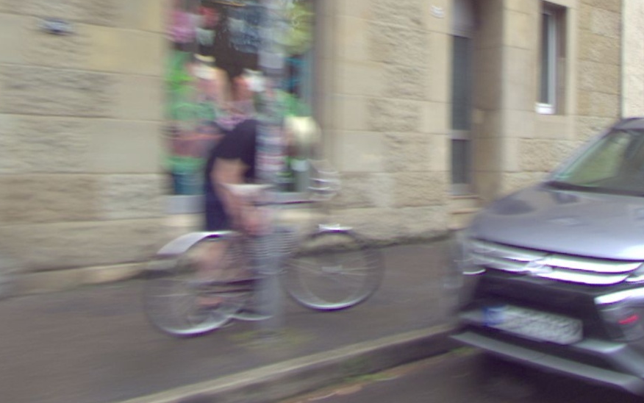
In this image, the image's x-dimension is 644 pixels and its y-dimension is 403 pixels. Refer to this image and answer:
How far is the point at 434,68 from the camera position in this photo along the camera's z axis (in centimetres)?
889

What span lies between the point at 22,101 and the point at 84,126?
0.54 m

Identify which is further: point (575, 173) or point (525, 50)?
point (525, 50)

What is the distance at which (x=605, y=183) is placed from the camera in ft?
15.6

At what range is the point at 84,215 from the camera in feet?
20.4

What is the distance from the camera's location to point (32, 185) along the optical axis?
234 inches

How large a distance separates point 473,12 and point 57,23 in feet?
20.1

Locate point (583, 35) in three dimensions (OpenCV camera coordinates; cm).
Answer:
(405, -247, 1101)

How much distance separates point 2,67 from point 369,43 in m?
3.99

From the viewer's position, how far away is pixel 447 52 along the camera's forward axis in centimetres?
1020

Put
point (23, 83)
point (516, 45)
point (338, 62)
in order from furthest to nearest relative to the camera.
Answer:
1. point (516, 45)
2. point (338, 62)
3. point (23, 83)

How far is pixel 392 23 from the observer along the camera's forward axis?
27.5 feet

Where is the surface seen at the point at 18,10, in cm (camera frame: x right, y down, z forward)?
(-243, -147, 578)

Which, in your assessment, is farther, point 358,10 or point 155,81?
point 358,10

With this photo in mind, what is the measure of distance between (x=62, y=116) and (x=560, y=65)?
7.73m

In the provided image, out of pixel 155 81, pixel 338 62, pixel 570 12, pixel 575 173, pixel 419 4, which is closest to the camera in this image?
pixel 575 173

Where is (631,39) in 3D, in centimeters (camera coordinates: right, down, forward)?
(523, -262, 1201)

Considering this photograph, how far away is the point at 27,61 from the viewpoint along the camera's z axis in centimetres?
586

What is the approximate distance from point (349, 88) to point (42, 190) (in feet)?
11.4

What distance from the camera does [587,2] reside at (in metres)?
11.1

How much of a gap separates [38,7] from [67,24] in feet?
0.83

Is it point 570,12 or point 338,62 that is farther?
point 570,12

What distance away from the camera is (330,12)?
7913mm
